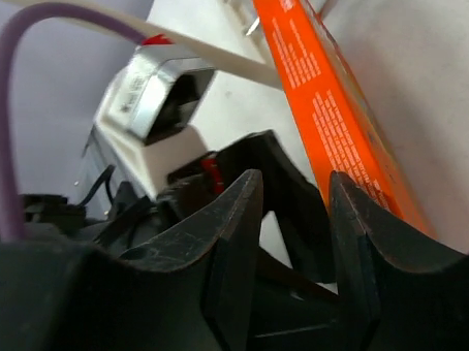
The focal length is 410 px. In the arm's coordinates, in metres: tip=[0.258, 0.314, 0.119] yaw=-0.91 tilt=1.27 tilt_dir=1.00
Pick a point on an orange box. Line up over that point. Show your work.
Orange box: pixel (341, 134)
Going straight down, the gripper lands at: (445, 193)
Offset right in the image ≈ 0.006 m, after correcting for the viewing angle (in raw pixels, the point is left of the landing spot)
Offset up in the image ≈ 0.017 m
Image right, in the arm's axes = (cos(yaw), sin(yaw)) = (cos(-0.91), sin(-0.91)) = (0.614, -0.790)
Image up, in the arm's axes = (-sin(yaw), cos(yaw)) = (0.790, 0.614)
Move = offset right × image right + offset up × image up = 0.006 × (0.614, -0.790) + 0.017 × (0.790, 0.614) = (0.017, 0.006) m
Goal = tip + move = (0.258, 0.314) + (0.017, 0.006) = (0.275, 0.320) m
Distance to move = √(0.017² + 0.006²) = 0.018 m
Lined up to begin with (within 0.02 m)? 0.018 < 0.02, so yes
